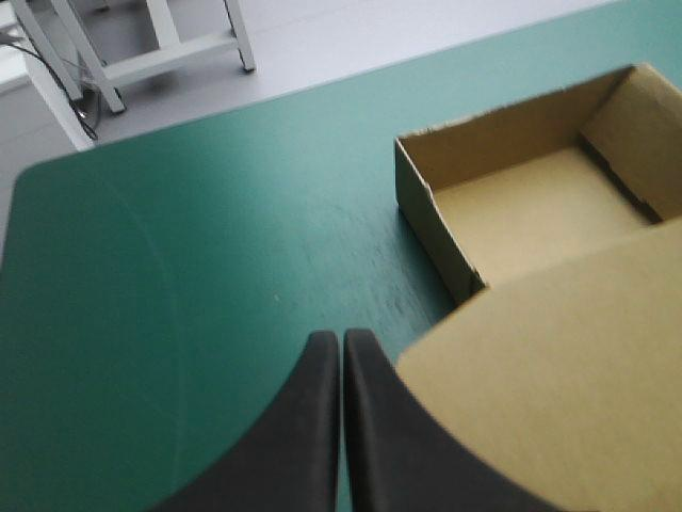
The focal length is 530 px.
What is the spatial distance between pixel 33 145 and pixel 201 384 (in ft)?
4.276

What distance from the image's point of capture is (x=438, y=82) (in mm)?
768

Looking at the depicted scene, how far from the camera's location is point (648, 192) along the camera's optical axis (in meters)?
0.567

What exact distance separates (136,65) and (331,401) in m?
2.347

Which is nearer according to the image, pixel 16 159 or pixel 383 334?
pixel 383 334

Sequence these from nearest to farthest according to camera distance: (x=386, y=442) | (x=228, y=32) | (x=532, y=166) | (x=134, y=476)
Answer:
(x=386, y=442)
(x=134, y=476)
(x=532, y=166)
(x=228, y=32)

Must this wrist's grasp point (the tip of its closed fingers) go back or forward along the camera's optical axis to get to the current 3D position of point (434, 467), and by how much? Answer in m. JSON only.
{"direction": "back", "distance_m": 0.053}

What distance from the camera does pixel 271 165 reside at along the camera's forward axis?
700 mm

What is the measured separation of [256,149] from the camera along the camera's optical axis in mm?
726

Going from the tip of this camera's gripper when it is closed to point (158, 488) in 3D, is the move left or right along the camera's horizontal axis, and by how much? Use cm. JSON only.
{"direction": "left", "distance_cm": 15.3}

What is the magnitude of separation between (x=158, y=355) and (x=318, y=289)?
174 millimetres

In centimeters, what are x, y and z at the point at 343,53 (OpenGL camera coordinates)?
(2.9, 74.4, -223.1)

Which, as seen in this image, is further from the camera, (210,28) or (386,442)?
(210,28)

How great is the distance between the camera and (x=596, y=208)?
0.582 meters

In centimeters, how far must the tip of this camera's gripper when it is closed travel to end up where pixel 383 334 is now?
40.6

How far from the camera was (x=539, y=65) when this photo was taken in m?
0.759

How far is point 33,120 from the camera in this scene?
1.466 metres

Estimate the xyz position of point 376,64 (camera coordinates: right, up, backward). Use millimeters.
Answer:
(162, 672, -2147)

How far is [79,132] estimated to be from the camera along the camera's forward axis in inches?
69.77

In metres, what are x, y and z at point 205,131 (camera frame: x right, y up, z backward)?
(-0.191, 0.143, -0.767)

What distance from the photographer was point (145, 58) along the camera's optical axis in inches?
86.93

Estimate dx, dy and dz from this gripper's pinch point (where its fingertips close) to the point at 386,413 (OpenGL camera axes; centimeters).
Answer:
(0.6, 0.3, 3.8)

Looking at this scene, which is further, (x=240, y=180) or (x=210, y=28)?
(x=210, y=28)

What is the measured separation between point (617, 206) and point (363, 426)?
0.586 m

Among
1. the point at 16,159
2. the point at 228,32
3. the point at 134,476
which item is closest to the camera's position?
the point at 134,476

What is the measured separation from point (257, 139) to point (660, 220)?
50.0 centimetres

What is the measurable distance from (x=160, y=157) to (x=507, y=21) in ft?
6.280
